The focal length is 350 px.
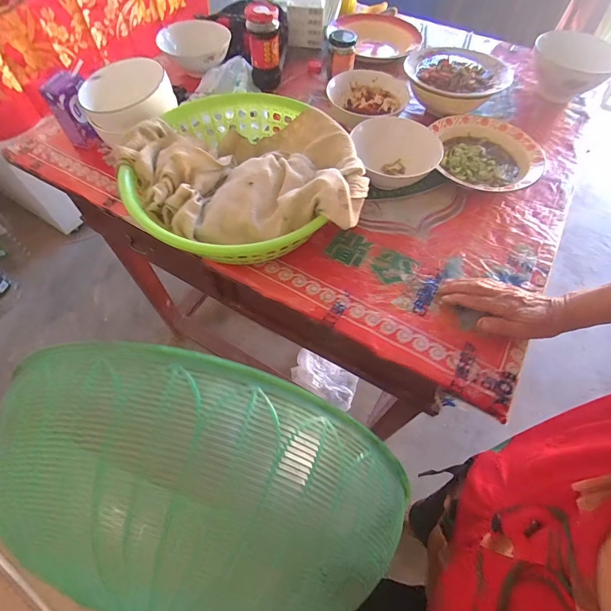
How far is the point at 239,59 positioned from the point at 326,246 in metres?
0.546

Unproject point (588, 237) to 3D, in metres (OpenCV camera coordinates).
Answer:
(1.367, -0.326, 1.685)

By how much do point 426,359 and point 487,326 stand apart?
9.2 cm

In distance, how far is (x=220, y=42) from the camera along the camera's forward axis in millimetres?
780

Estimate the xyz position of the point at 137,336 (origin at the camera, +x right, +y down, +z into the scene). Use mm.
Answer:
(-713, 130, 1482)

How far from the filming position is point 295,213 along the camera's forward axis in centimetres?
45.2

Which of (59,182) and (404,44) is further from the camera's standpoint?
(404,44)

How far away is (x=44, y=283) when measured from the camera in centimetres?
151.5

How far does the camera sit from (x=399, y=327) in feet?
1.580

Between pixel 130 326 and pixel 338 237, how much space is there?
1.209 m

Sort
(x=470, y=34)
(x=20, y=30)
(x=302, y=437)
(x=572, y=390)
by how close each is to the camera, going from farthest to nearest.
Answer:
(x=572, y=390), (x=20, y=30), (x=470, y=34), (x=302, y=437)

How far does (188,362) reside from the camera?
12.88 inches

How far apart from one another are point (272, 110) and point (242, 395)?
0.483 m

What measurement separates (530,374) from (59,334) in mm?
1841

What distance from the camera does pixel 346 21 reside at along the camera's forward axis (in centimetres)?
91.4

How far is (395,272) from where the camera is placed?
1.728 feet

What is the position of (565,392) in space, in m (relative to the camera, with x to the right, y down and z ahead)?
(1.003, 0.336, 1.348)

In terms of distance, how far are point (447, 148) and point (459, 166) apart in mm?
51

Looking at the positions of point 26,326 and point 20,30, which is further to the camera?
point 26,326

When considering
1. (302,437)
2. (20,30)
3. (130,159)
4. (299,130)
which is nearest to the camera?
(302,437)

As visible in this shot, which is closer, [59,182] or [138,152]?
[138,152]

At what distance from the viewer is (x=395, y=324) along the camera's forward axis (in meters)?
0.484

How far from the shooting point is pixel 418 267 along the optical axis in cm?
53.3
